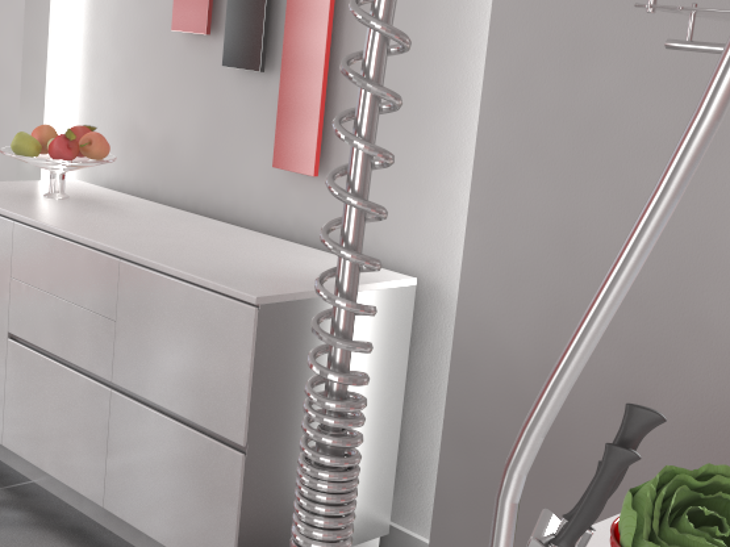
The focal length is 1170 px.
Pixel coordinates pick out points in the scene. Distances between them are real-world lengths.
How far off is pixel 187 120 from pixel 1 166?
0.99 m

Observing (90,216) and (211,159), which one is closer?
(90,216)

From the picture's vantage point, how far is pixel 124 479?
11.2ft

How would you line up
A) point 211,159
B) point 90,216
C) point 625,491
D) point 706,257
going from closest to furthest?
point 706,257
point 625,491
point 90,216
point 211,159

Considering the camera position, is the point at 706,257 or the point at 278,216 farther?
the point at 278,216

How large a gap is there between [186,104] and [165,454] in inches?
57.1

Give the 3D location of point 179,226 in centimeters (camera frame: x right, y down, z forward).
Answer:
(-60, -15, 380)

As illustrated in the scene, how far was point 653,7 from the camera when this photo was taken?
1.40 m

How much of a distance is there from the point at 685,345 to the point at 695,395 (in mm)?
113

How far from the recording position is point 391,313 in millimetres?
3329

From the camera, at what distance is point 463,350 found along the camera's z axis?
3.10 metres

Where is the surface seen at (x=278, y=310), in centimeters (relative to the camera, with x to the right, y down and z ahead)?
(-22, 10, 301)

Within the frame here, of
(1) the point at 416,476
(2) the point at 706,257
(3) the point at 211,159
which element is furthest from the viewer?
(3) the point at 211,159

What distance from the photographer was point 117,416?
3.41 meters

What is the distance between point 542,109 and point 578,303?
0.48 metres

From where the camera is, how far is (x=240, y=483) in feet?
9.98

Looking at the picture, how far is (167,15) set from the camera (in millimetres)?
4228

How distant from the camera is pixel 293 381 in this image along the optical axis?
10.2 feet

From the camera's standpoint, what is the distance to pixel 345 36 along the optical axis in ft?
11.8

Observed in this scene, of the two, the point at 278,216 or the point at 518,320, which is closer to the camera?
the point at 518,320

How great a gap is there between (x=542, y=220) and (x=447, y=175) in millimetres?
537

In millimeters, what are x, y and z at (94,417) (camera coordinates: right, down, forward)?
(-808, 428, 3504)

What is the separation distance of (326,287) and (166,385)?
1.75 feet
